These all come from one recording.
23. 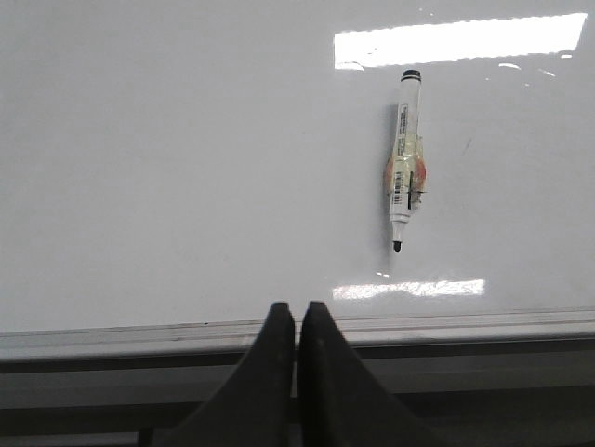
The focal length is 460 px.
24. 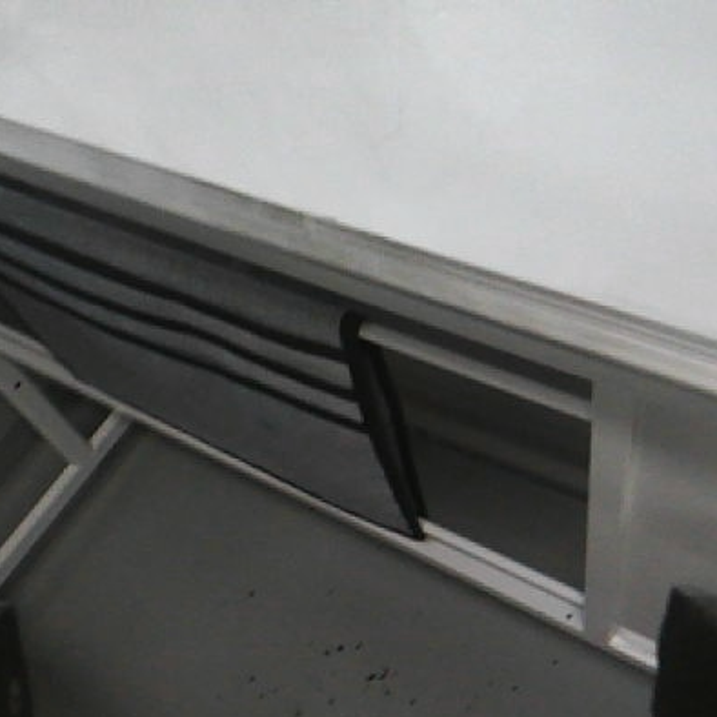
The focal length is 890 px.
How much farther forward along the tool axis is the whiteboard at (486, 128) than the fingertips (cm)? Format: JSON {"answer_cm": 22.9}
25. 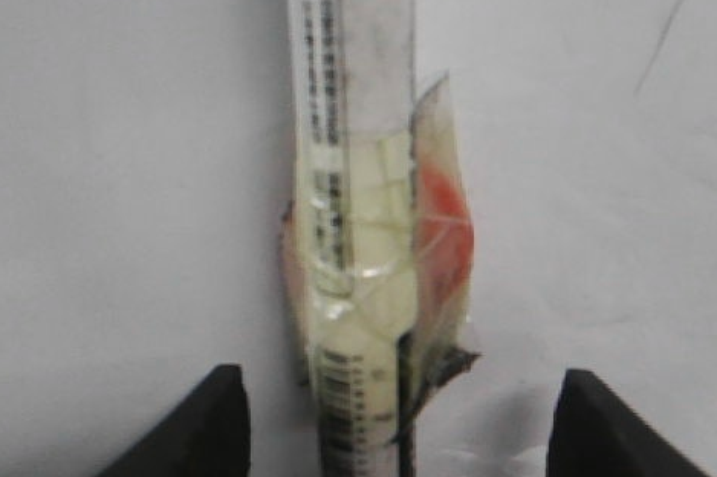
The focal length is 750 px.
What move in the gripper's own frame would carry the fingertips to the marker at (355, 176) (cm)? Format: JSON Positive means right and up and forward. {"right_cm": -0.5, "up_cm": 4.4, "forward_cm": -1.2}
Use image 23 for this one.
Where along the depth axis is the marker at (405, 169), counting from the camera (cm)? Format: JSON {"answer_cm": 33.4}
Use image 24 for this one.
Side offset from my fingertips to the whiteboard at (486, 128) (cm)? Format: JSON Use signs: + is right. {"right_cm": 5.1}
